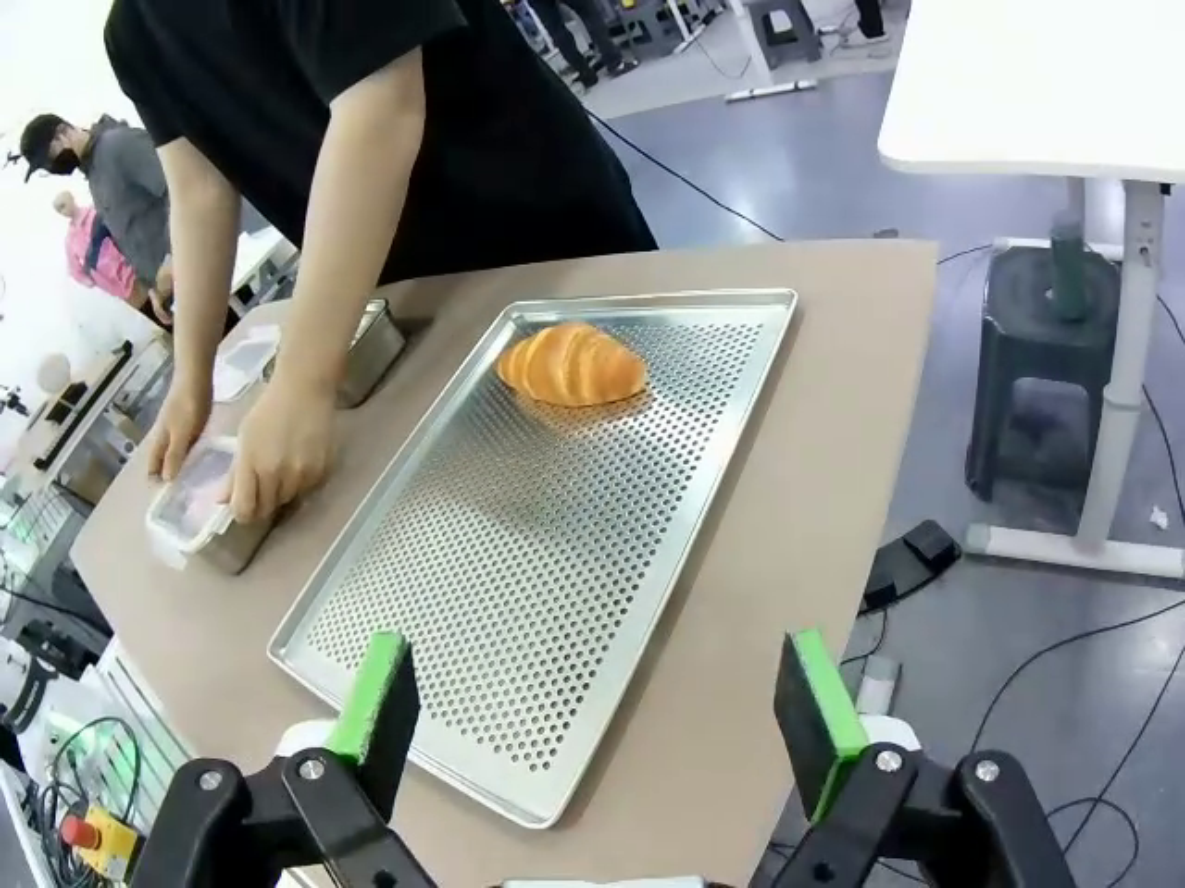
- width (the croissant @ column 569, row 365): 6.6 centimetres
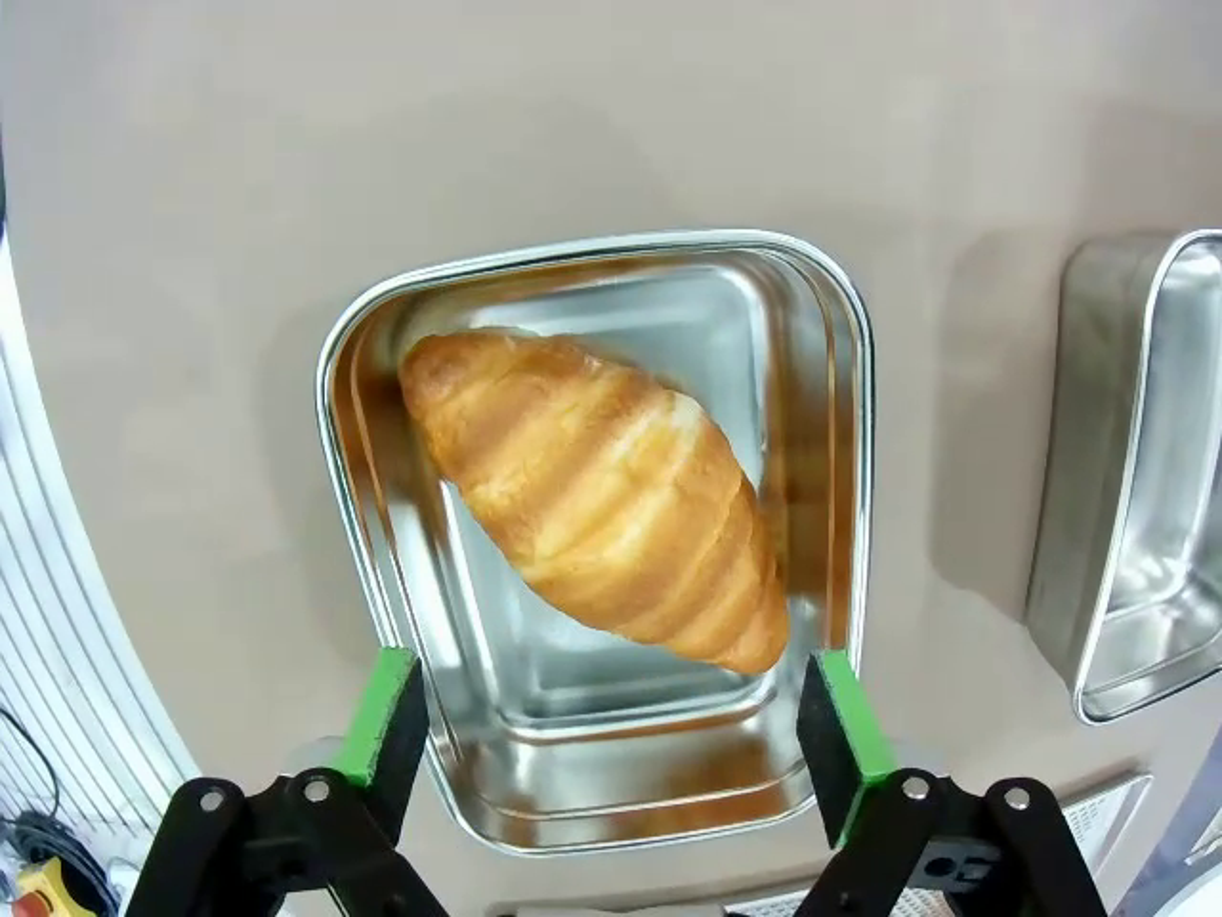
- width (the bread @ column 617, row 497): 6.5 centimetres
